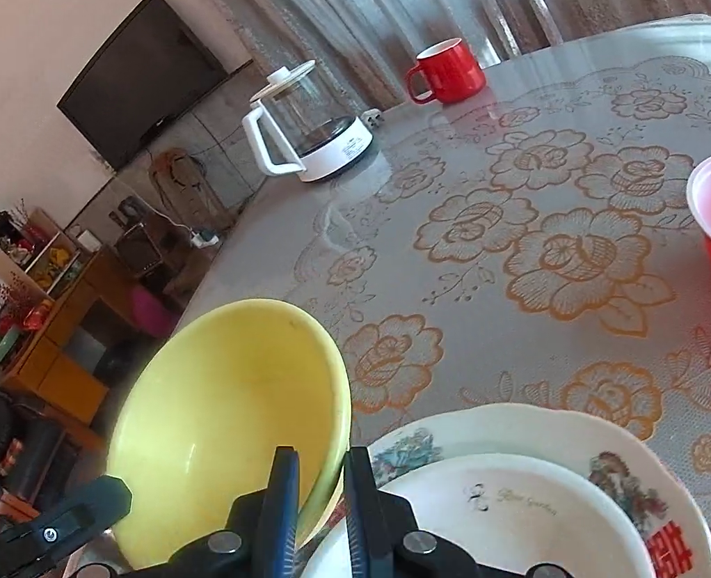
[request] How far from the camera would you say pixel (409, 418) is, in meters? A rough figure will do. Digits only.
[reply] 0.25
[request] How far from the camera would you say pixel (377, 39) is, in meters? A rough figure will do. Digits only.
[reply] 1.55
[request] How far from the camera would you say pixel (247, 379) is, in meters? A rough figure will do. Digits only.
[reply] 0.18
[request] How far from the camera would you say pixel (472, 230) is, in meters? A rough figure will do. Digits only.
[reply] 0.35
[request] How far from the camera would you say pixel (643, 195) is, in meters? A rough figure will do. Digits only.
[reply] 0.27
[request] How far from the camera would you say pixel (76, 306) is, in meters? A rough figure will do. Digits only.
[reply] 2.36
